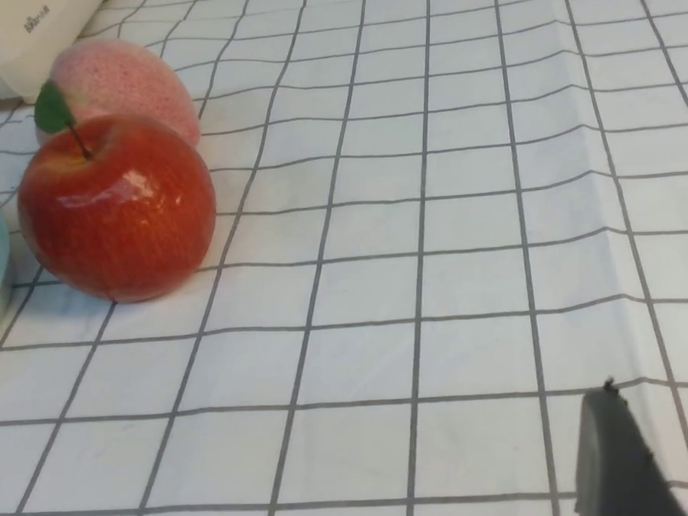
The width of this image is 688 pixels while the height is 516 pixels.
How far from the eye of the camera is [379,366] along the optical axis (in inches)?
10.77

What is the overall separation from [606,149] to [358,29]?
215mm

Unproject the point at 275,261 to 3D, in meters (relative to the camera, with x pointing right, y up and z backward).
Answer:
(-0.032, -0.001, -0.331)

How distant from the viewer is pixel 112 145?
0.969 ft

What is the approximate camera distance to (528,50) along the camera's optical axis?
0.42 m

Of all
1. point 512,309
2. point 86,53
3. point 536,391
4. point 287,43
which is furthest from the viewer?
point 287,43

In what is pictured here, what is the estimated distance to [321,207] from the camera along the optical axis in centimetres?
35.3

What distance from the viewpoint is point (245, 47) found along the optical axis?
49.3 centimetres

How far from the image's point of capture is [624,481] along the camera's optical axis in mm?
82

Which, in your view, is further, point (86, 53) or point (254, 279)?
point (86, 53)

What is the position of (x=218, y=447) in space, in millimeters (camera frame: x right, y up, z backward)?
(-47, -71, -263)

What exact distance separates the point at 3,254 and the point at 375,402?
20.8 centimetres

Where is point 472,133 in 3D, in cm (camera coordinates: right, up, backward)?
(6.9, 6.7, -37.1)

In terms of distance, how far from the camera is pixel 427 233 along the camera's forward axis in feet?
1.06

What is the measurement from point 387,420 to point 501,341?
2.19 inches

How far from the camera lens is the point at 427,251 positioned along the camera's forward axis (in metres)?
0.32

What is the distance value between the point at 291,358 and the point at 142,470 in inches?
2.69

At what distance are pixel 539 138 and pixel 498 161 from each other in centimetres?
2.7

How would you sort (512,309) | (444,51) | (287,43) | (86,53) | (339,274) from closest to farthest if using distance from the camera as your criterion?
1. (512,309)
2. (339,274)
3. (86,53)
4. (444,51)
5. (287,43)

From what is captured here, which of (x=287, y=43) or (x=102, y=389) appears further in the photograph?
(x=287, y=43)

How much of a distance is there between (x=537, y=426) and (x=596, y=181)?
138mm

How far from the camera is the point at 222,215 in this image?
0.37 meters

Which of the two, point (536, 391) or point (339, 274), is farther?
point (339, 274)
